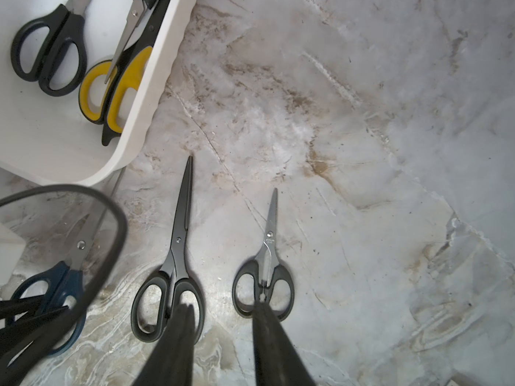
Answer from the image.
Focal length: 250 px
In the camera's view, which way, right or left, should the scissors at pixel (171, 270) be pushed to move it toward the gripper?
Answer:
right
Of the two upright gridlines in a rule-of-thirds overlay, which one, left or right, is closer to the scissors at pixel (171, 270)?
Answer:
left
